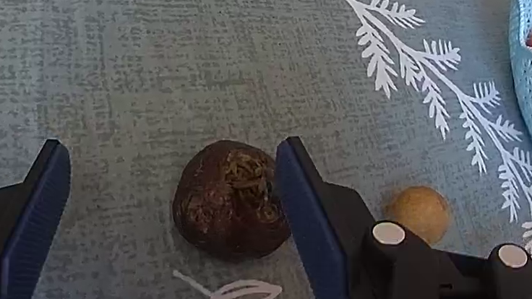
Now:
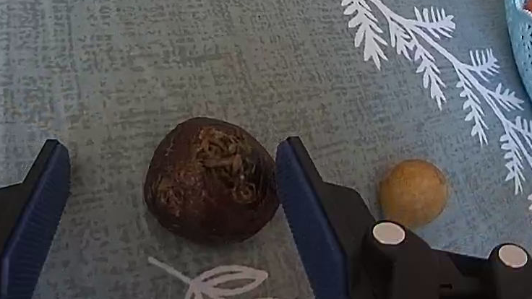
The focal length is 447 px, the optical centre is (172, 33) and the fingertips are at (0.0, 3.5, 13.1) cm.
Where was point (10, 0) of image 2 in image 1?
[43, 16]
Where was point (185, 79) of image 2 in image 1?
[210, 102]
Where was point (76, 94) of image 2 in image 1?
[107, 113]
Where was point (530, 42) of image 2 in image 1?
[531, 78]
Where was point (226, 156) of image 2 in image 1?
[252, 178]
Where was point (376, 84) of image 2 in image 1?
[385, 113]
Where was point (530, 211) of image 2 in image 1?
[523, 239]
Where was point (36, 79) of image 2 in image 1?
[69, 95]
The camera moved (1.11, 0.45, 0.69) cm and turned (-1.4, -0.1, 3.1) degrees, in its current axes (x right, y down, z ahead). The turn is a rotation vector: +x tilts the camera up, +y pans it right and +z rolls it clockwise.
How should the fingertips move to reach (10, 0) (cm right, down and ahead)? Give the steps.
Match in image 1: (43, 16)
Lens distortion: too large to triangulate
Estimated depth ≈ 15.5 cm
Right of the camera ≈ -5.9 cm
Down from the camera ≈ -1.2 cm
Offset = (right, down, depth) − fingertips = (-5.9, -1.2, 15.5) − (0.0, 3.5, 13.1) = (-5.9, -4.7, 2.4) cm
Between the fingers? no
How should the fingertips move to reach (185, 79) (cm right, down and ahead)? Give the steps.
Match in image 1: (210, 102)
Lens distortion: small
Corrected for the turn = (210, 102) rotated by (1.4, 0.1, -3.1) degrees = (214, 89)
Shift in x = 214 − 185 = 29 px
Pixels from centre = 214 − 172 = 42 px
Depth = (focal length × move right − pixels from centre × move ahead) / shift = (447 × 1.11 − 42 × 0.69) / 29 = (496.17 − 28.98) / 29 = 467.19 / 29 = 16.1 cm
Right of the camera = (x − centre x) × depth / focal length = (185 − 172) × 16.1 / 447 = 0.5 cm
Down from the camera = (y − centre y) × depth / focal length = (79 − 33) × 16.1 / 447 = 1.7 cm
Offset = (right, down, depth) − fingertips = (0.5, 1.7, 16.1) − (0.0, 3.5, 13.1) = (0.5, -1.8, 3.0) cm
Between the fingers? no
